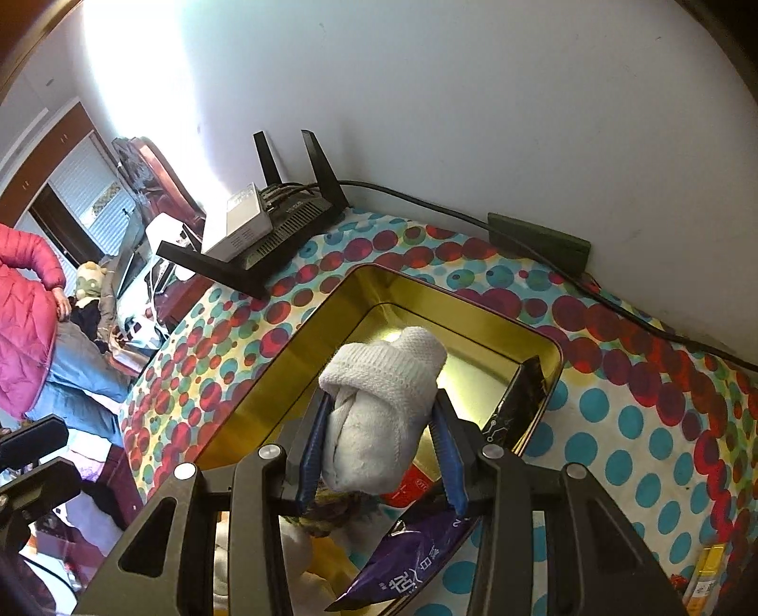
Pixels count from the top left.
1. Hey, which is nearer the camera, the rolled white sock or the dark adapter?
rolled white sock
2. Q: distance between the black router located at x=284, y=223 and the dark adapter located at x=540, y=242 (inches)?
11
3. Taking depth into account, what's the distance between the purple wrapper located at x=412, y=564 and the gold tin box located at x=303, y=351 (inches)?
6
